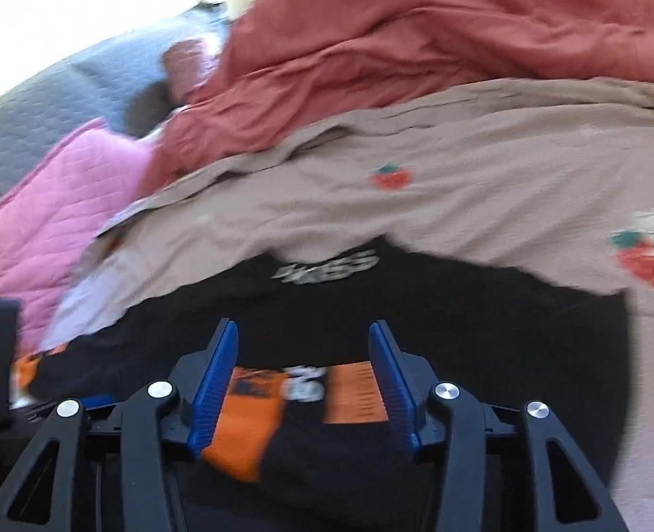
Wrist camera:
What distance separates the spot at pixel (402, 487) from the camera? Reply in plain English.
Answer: The spot at pixel (402, 487) has a depth from the camera of 6.0 in.
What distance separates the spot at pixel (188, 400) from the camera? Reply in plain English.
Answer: The spot at pixel (188, 400) has a depth from the camera of 2.9 in.
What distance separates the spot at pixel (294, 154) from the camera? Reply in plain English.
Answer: The spot at pixel (294, 154) has a depth from the camera of 20.6 in.
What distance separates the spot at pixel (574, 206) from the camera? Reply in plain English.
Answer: The spot at pixel (574, 206) has a depth from the camera of 9.2 in.
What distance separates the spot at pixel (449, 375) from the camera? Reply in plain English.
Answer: The spot at pixel (449, 375) has a depth from the camera of 7.5 in.
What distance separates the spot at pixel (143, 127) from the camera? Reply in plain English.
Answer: The spot at pixel (143, 127) has a depth from the camera of 37.7 in.
